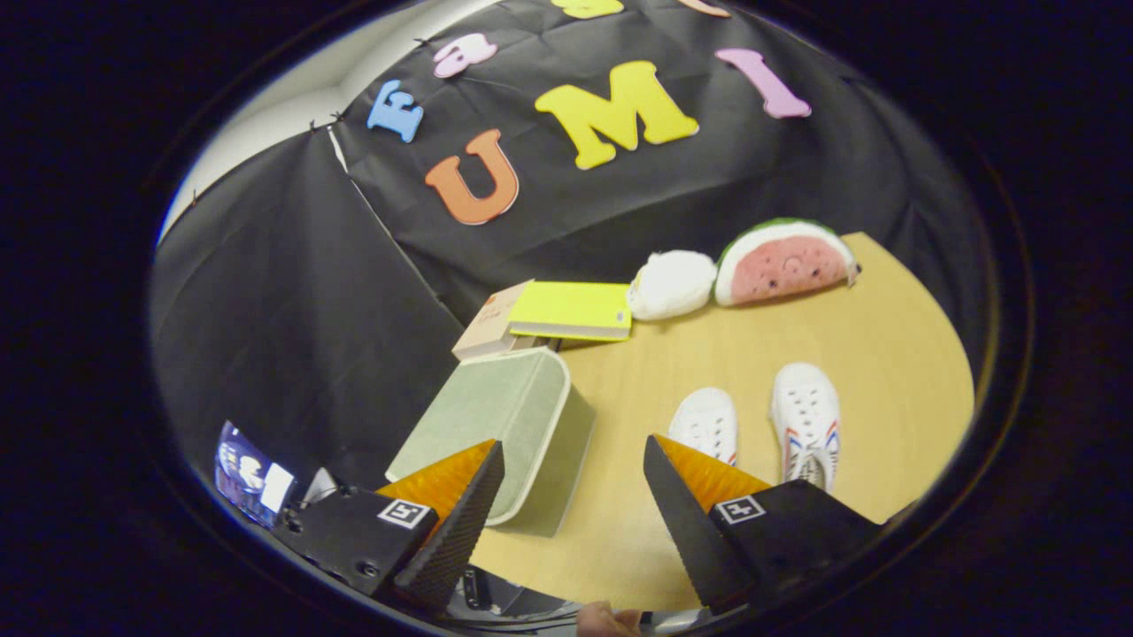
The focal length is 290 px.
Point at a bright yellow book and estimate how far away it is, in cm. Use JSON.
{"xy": [564, 310], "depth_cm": 56.4}
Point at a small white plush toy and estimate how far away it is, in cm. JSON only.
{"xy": [670, 288], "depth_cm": 48.6}
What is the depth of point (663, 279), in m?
0.489
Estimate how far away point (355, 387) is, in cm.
72.3
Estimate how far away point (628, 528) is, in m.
0.231
